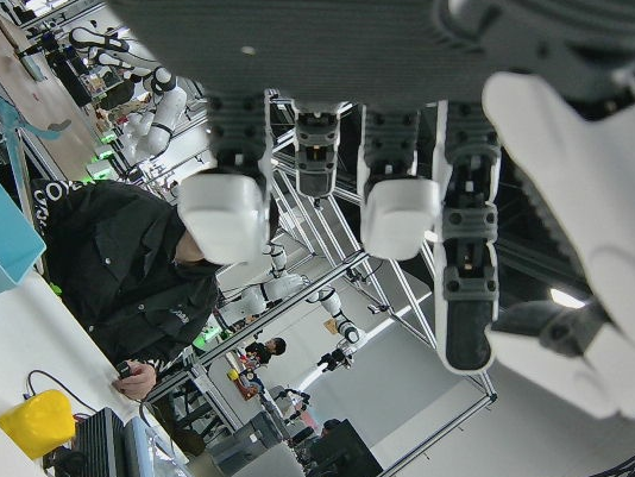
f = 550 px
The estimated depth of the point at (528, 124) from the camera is 83 mm.
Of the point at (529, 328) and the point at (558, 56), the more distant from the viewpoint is the point at (529, 328).
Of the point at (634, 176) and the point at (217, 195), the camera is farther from the point at (217, 195).
